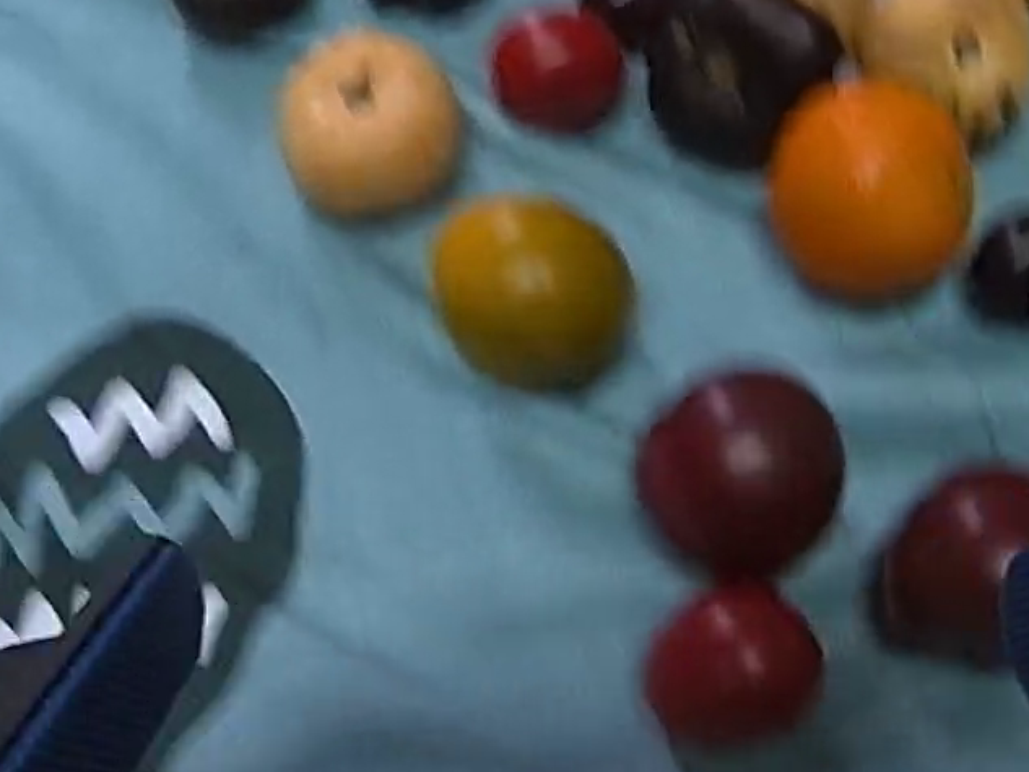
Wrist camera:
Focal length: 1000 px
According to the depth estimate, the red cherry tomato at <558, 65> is 23 centimetres from the camera.
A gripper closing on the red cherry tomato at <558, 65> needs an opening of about 3 centimetres.
